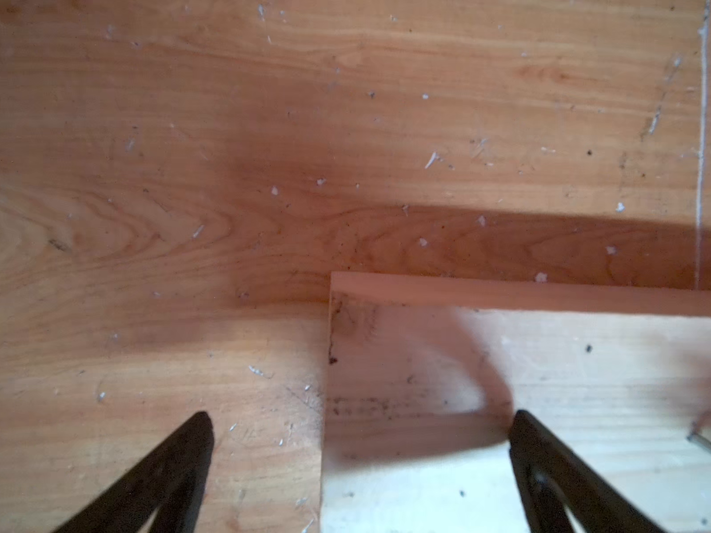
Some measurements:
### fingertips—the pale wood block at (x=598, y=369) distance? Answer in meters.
0.077m

